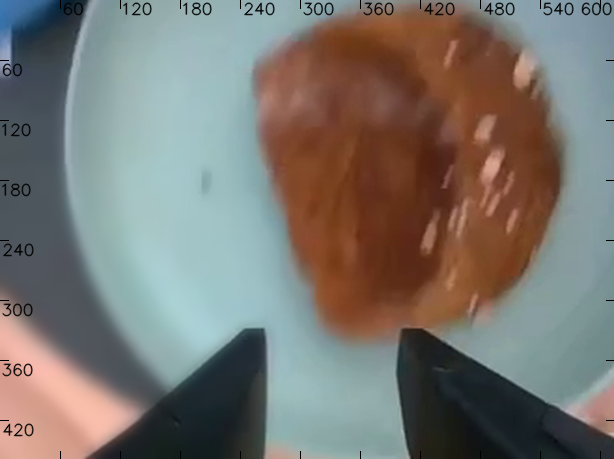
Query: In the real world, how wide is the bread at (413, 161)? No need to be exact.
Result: Roughly 0.09 metres
